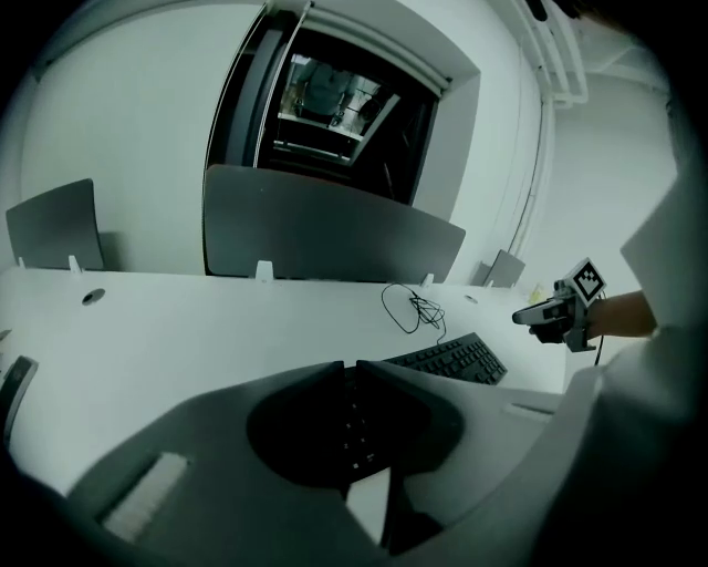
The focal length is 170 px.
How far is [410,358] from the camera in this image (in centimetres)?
25.2

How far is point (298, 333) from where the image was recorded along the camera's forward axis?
27.8 cm

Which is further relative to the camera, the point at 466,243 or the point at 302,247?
the point at 466,243

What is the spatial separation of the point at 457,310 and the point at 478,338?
7.05 inches

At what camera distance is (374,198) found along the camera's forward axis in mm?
382

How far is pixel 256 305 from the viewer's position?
30.8 centimetres

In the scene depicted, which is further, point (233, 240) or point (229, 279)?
point (229, 279)

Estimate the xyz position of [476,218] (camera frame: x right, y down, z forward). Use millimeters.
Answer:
(617, -310, 700)

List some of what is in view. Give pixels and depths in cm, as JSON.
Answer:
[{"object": "keyboard", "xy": [447, 358], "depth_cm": 26.5}]

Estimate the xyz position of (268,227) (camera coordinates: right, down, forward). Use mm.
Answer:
(-184, -114, 329)

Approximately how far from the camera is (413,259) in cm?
53.5

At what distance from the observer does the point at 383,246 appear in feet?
1.529

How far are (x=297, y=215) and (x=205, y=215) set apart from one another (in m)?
0.196

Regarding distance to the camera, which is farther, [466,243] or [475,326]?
[466,243]

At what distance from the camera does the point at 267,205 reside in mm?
305

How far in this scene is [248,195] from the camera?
28.0cm

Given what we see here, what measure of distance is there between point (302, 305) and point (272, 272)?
0.118 m

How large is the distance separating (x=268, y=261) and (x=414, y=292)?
0.428m
